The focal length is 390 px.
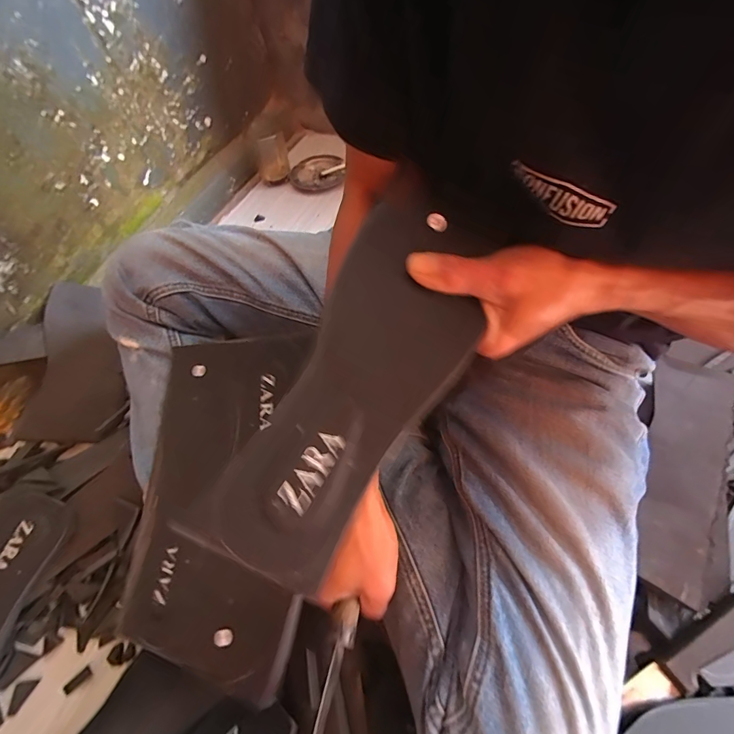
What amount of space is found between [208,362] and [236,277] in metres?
0.10

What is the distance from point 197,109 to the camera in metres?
0.71

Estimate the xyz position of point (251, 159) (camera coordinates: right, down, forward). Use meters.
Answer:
(-0.240, -0.430, 0.803)

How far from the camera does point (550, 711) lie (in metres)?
0.23

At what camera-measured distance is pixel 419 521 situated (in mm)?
333

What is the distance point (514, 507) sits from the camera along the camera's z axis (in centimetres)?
30.6

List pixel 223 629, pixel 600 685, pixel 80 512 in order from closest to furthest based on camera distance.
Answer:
pixel 600 685 → pixel 223 629 → pixel 80 512

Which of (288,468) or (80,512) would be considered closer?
(288,468)

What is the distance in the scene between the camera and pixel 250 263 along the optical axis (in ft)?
1.38

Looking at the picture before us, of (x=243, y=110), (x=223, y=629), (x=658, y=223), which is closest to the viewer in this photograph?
(x=658, y=223)

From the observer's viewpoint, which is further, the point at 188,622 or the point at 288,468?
the point at 188,622

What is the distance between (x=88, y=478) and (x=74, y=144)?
1.514 feet

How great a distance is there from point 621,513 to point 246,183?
822 millimetres

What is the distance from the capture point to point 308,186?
0.77 metres

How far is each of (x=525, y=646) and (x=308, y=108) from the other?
3.276 feet

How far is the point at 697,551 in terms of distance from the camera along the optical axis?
1.136 ft

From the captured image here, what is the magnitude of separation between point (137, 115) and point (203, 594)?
697mm

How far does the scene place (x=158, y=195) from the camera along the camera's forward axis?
689 millimetres

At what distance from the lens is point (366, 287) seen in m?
0.25

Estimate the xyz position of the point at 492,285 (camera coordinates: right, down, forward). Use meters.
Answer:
(0.075, -0.049, 0.232)

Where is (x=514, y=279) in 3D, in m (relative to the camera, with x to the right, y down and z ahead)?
(0.087, -0.052, 0.228)

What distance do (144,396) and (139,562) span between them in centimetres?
15.9

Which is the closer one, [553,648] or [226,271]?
[553,648]
